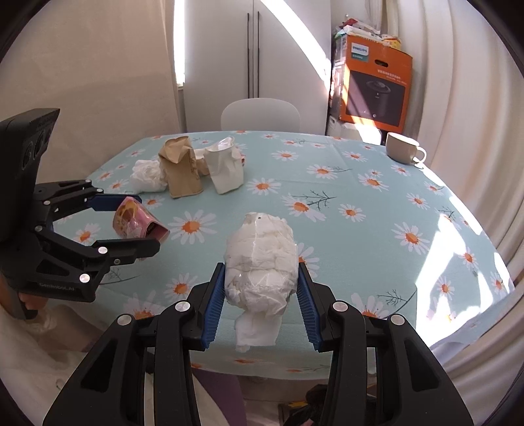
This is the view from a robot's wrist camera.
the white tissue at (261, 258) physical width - 3.8 cm.
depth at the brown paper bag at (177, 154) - 27.3 cm.
